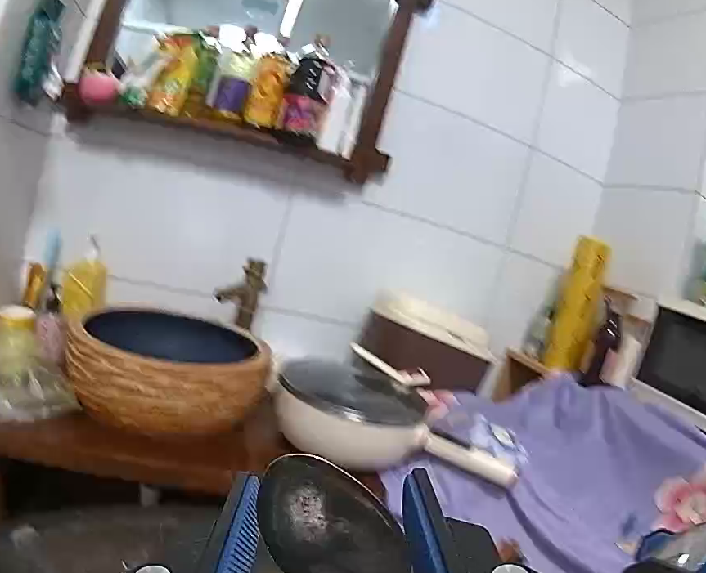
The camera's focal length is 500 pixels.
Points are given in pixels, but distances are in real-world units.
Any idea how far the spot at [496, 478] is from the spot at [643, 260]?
31.1 in
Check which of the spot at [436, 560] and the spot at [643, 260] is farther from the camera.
the spot at [643, 260]
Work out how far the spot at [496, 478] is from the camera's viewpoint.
31.2 in
